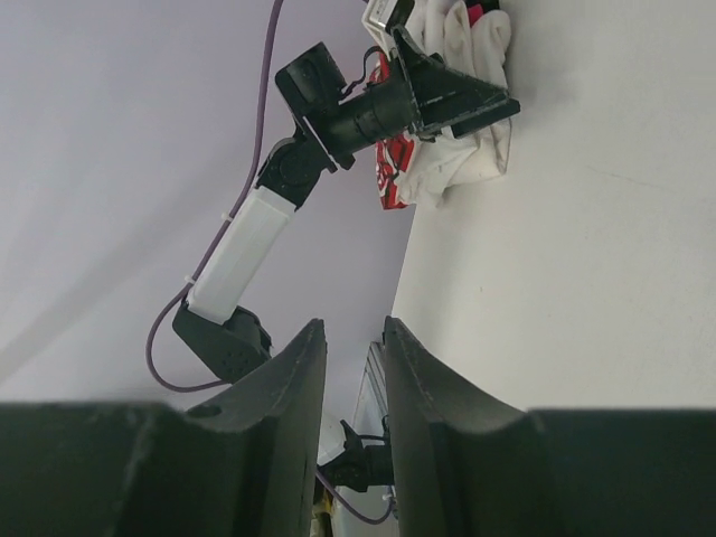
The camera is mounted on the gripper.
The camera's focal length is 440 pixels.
Estimate the camera's range to the red shirt seen at column 392, row 169. In meters, please. Tell me briefly. Answer: Looks like 0.634 meters.
Tell me the distance between the red shirt seen at column 392, row 169 and pixel column 22, row 516. In meters, please. Tell me briefly. Answer: Looks like 0.632 meters.
quick check: pixel column 609, row 335 or pixel column 232, row 107 closer to cam? Tell me briefly. Answer: pixel column 609, row 335
Give me the range from the camera to pixel column 69, row 87. In meters, please. Tell me briefly. Answer: About 0.685 meters.
